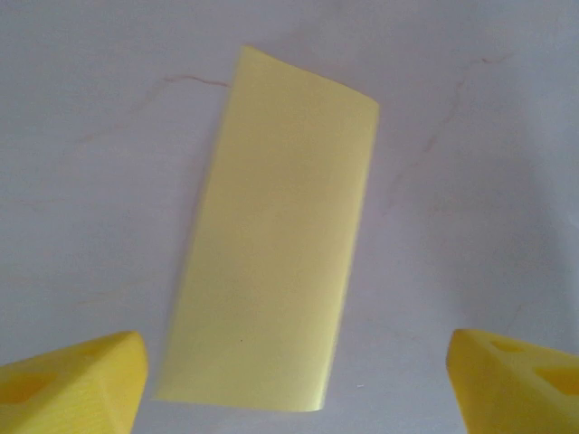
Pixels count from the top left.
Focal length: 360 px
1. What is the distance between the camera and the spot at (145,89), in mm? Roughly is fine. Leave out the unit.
179
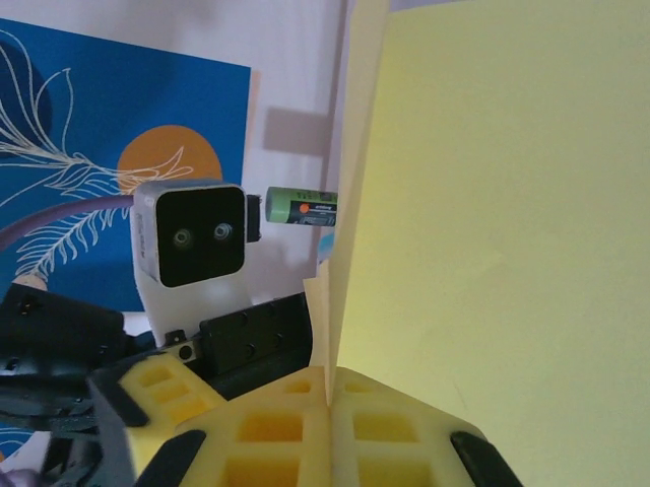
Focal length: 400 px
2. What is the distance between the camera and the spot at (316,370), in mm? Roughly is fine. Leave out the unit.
87
